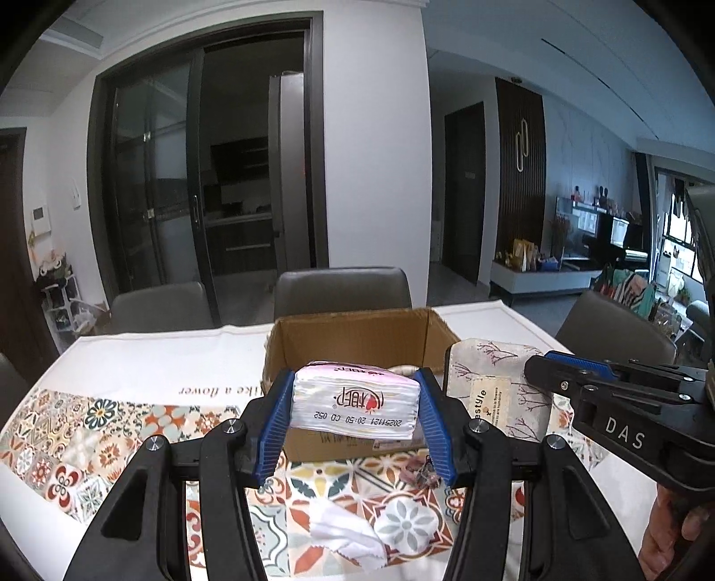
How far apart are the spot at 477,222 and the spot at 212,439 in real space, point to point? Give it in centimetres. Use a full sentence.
Measured point to point, the spot at 477,222 and the spot at 212,439 are 313 cm apart.

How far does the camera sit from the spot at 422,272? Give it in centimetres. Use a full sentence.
The estimated depth of the spot at 422,272 from the camera is 158 cm.

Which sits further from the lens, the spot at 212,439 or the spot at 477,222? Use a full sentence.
Comparing the spot at 212,439 and the spot at 477,222, the more distant object is the spot at 477,222.

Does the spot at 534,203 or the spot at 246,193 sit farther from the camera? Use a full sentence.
As for the spot at 534,203 and the spot at 246,193, the farther away is the spot at 246,193.

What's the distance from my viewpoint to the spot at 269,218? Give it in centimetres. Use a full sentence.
Along the camera's viewing axis, the spot at 269,218 is 307 cm out.

